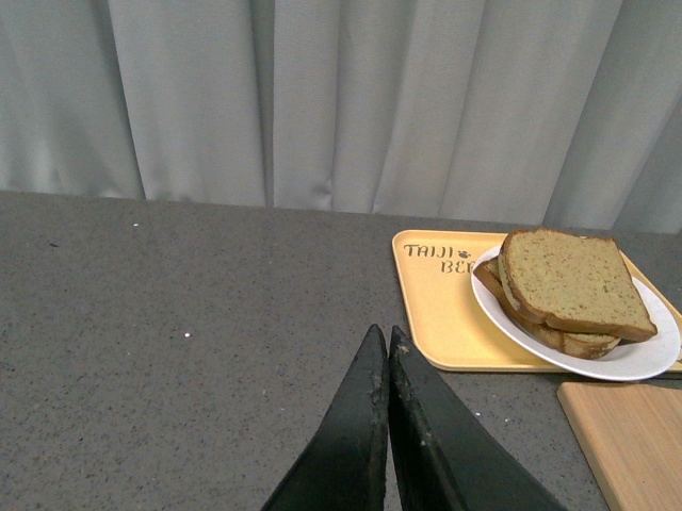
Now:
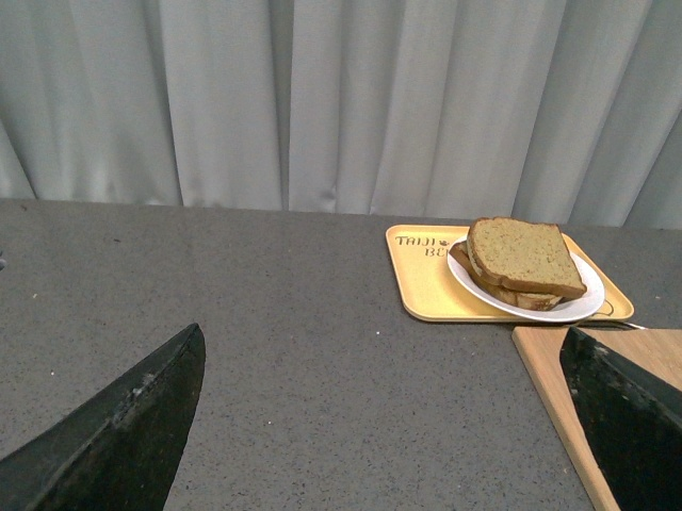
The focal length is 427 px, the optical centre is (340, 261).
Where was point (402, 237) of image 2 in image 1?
[412, 246]
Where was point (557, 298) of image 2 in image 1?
[617, 341]
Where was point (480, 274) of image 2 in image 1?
[516, 307]
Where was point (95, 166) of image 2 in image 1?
[34, 149]
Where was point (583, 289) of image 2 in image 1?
[652, 330]
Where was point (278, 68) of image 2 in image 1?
[259, 27]
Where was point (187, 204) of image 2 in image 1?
[149, 197]
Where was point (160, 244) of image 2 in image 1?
[108, 251]
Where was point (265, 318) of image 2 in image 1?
[231, 363]
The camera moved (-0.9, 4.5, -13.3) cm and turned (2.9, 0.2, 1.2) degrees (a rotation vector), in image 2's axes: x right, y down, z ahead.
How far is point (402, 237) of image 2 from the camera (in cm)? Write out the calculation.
Same point in image 1: (412, 246)
Lens distortion: small
Corrected for the turn = (412, 246) rotated by (-2.9, -0.2, -1.2) degrees = (410, 266)
Shift in y = 266 − 237 = 29 px
Pixels from centre = 266 − 261 = 5 px
Depth = (focal length × move down − pixels from centre × move ahead) ÷ shift = (427 × 4.5 − 5 × (-13.3)) ÷ 29 = (1921.5 − (-66.5)) ÷ 29 = 1988 ÷ 29 = 68.6 cm
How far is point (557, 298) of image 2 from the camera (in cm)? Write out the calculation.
Same point in image 1: (617, 341)
Lens distortion: small
Corrected for the turn = (617, 341) rotated by (-2.9, -0.2, -1.2) degrees = (620, 358)
Shift in x = 620 − 557 = 63 px
Pixels from centre = 620 − 340 = 280 px
Depth = (focal length × move right − pixels from centre × move ahead) ÷ shift = (427 × (-0.9) − 280 × (-13.3)) ÷ 63 = (-384.3 − (-3724)) ÷ 63 = 3339.7 ÷ 63 = 53.0 cm
